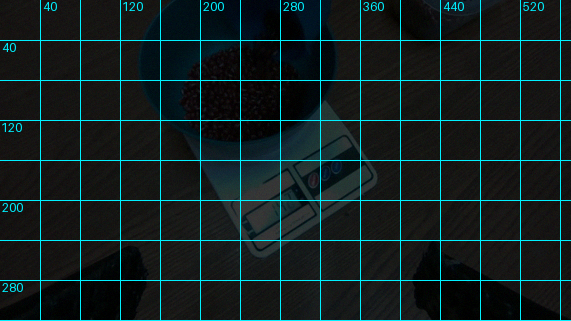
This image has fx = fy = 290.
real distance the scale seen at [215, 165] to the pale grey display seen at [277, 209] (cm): 7.9
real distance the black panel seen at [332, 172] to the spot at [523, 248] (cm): 21.4
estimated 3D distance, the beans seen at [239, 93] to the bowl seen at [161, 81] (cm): 7.1
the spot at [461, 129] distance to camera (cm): 34.1
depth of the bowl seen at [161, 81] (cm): 26.3
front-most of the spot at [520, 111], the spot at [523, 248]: spot at [523, 248]
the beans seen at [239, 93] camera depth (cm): 27.9
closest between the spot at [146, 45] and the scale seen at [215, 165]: spot at [146, 45]
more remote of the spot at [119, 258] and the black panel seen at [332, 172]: black panel seen at [332, 172]
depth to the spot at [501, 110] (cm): 35.2
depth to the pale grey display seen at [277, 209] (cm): 28.8
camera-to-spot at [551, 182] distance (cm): 32.3
